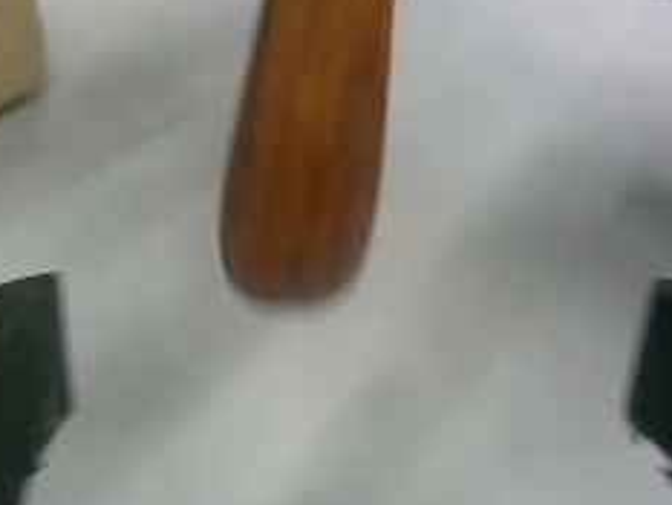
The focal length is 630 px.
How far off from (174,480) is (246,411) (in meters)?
0.03

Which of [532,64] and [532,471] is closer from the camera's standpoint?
[532,471]

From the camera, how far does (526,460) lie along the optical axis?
19.2 centimetres

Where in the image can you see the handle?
(310,111)

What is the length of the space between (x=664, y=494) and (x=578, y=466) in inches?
1.10

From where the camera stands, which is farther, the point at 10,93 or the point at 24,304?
the point at 10,93

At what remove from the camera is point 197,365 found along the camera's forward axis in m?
0.19

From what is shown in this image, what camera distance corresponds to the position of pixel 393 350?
20.7 centimetres

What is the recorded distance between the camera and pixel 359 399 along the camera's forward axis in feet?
0.63

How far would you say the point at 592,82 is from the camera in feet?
1.17

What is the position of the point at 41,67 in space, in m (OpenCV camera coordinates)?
(-0.114, -0.071, 0.238)

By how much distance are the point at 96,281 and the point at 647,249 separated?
0.22 meters

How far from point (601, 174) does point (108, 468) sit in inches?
9.80

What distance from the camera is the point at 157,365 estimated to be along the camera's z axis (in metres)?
0.18

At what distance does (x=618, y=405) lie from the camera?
0.703ft

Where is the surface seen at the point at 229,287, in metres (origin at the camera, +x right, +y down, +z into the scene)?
(-0.036, 0.012, 0.208)

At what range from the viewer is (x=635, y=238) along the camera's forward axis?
0.28 metres

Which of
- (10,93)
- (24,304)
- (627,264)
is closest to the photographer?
(24,304)
